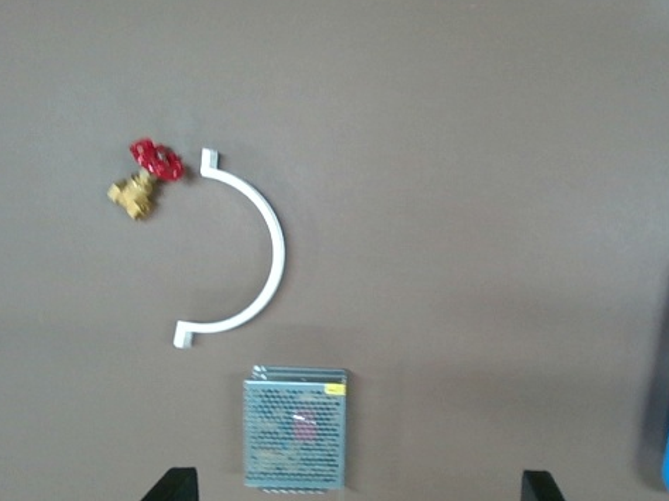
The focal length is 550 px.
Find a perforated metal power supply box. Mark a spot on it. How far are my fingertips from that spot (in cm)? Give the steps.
Where the fingertips would meet: pixel (359, 499), depth ≈ 16.4 cm
Perforated metal power supply box: pixel (294, 414), depth ≈ 54.2 cm
Forward = object depth − fingertip depth = 54.2 − 16.4 = 37.8 cm
Right of the fingertips ≈ -8.8 cm
Down from the fingertips ≈ 5.8 cm
Straight-line distance = √(forward² + right² + down²) = √(37.8² + (-8.8)² + 5.8²) = 39.2 cm
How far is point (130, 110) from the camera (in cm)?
54.4
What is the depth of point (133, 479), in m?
0.586
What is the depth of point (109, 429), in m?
0.580
